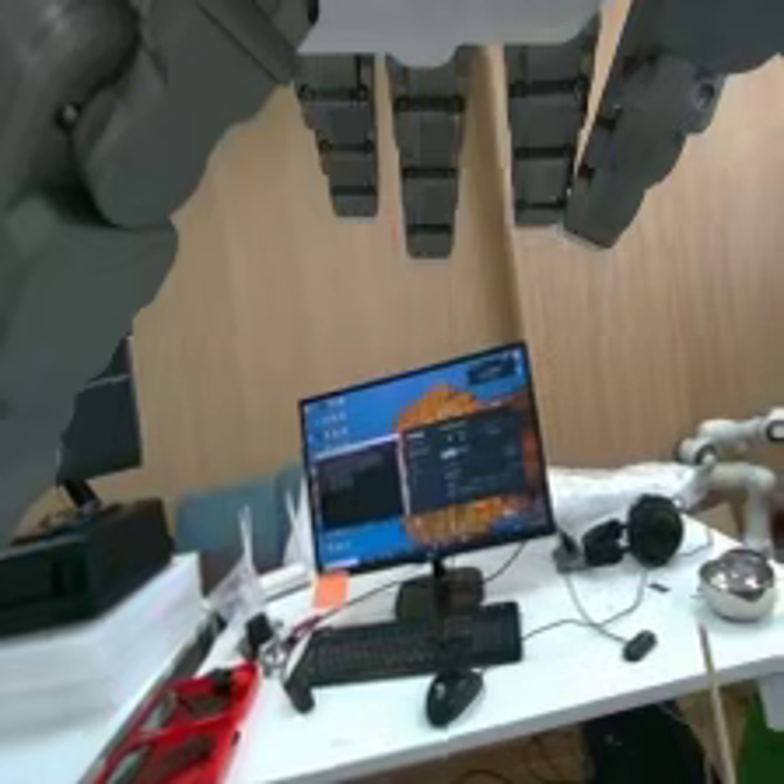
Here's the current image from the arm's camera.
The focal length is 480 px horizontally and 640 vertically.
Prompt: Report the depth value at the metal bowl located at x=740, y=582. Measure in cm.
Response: 79.2

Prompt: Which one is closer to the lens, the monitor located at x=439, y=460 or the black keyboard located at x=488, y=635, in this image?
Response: black keyboard

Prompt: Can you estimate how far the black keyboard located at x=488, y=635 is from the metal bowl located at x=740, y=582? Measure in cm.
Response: 42.6

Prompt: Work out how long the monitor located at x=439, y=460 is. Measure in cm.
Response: 53.7

